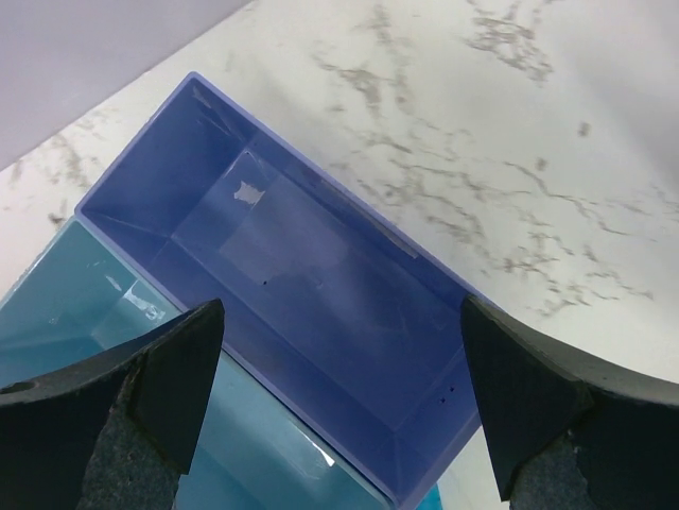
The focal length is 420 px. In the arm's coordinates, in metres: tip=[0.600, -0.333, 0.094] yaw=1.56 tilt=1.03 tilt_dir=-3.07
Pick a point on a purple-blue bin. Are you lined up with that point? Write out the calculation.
Purple-blue bin: at (343, 312)
Going straight down, the gripper lands at: (361, 311)
Gap right in the picture ≈ -0.009 m
Gap up in the picture ≈ -0.001 m
Picture right, in the arm's axes = (cos(yaw), sin(yaw)) = (cos(1.56), sin(1.56)) = (0.011, 1.000)
Picture up, in the arm's axes = (-sin(yaw), cos(yaw)) = (-1.000, 0.011)
Move = gap right × picture right + gap up × picture up = -0.009 × (0.011, 1.000) + (-0.001) × (-1.000, 0.011) = (0.001, -0.009) m
Target = tip + move = (0.600, -0.333) + (0.001, -0.009) = (0.601, -0.342) m
Length of the move = √(0.001² + (-0.009)²) = 0.009 m
Lined up (within 0.02 m)? 0.009 < 0.02, so yes
